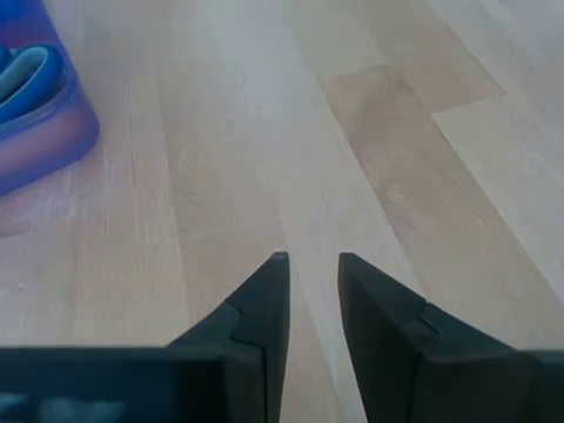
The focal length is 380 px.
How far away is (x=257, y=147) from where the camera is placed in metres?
0.20

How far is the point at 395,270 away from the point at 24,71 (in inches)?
8.61

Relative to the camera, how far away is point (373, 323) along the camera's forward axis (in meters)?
0.08

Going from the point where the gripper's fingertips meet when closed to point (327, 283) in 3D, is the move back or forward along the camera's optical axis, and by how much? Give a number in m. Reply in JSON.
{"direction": "forward", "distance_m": 0.049}

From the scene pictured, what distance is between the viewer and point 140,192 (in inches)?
7.55

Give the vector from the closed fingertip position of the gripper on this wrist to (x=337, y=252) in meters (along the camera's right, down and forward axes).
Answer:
(0.014, -0.001, 0.057)

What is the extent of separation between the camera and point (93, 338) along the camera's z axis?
15.2 centimetres

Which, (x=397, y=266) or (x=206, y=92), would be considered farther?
(x=206, y=92)

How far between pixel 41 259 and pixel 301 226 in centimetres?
12.0

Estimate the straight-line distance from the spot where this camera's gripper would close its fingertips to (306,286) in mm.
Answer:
51

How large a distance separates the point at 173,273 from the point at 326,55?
0.536ft

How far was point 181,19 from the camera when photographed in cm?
27.6

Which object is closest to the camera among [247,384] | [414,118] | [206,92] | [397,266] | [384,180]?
[247,384]

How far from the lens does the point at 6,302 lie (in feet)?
0.54

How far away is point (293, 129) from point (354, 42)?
0.09 metres

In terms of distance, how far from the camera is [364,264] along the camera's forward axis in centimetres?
9.7

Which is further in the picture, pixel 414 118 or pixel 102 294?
pixel 414 118

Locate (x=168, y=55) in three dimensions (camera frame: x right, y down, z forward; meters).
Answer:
(-0.075, -0.103, 0.253)

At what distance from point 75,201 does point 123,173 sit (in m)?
0.03

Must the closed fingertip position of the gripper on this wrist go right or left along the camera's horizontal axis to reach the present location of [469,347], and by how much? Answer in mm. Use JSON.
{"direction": "right", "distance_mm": 19}

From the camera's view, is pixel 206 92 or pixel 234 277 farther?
pixel 206 92

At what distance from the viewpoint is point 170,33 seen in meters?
0.27

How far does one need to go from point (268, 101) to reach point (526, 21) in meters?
0.18

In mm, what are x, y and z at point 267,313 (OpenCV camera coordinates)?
(-3, 19, 70)

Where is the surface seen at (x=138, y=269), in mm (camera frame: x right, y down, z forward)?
(-63, 26, 168)

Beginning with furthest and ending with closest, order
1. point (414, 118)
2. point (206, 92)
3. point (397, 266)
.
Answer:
point (206, 92), point (414, 118), point (397, 266)

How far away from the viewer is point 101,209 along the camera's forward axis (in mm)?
187
